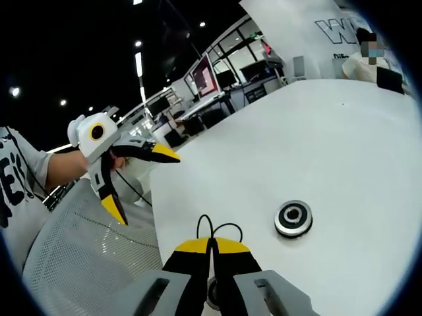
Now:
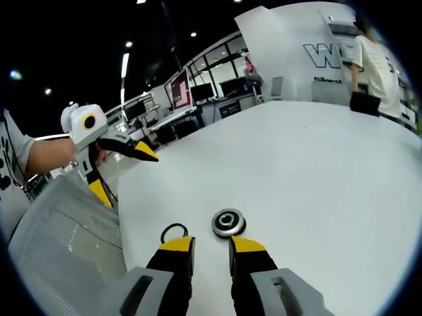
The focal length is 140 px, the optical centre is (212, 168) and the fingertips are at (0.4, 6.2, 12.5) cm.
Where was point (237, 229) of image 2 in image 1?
[305, 227]
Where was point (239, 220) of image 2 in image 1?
[307, 215]
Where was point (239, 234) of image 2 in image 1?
[304, 233]
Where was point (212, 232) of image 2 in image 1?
[274, 229]
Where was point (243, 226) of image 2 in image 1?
[310, 224]
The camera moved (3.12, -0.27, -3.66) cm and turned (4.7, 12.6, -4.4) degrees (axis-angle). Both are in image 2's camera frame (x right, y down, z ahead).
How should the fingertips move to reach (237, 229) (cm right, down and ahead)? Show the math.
Same point in image 1: (305, 227)
Lens distortion: too large to triangulate
Depth by eye ≈ 15.4 cm
Right of the camera ≈ 3.1 cm
Down from the camera ≈ 7.3 cm
From the fingertips = (right, down, depth) − fingertips = (3.1, 7.3, 15.4) − (0.4, 6.2, 12.5) = (2.7, 1.1, 2.9) cm
Would closing now pinch that exact spot? no
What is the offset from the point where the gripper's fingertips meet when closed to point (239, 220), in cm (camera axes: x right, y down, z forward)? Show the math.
Same point in image 1: (307, 215)
Lens distortion: too large to triangulate
Depth by eye ≈ 16.2 cm
Right of the camera ≈ 3.4 cm
Down from the camera ≈ 6.4 cm
From the fingertips = (right, down, depth) − fingertips = (3.4, 6.4, 16.2) − (0.4, 6.2, 12.5) = (3.0, 0.2, 3.7) cm
Would closing now pinch that exact spot? no
